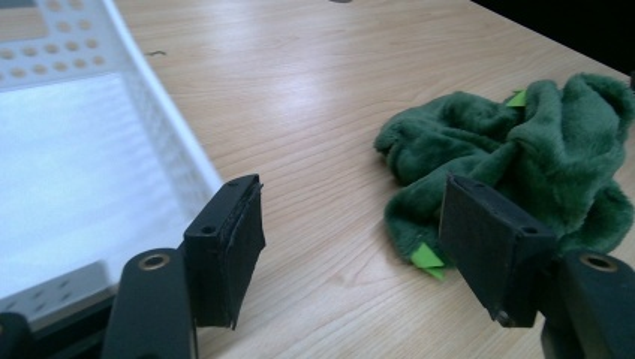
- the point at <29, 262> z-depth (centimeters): 18
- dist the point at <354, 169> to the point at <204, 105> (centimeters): 14
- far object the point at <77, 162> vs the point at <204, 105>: point at <204, 105>
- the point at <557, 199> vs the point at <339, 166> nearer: point at <557, 199>
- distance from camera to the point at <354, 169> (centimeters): 26
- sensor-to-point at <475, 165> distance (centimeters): 20
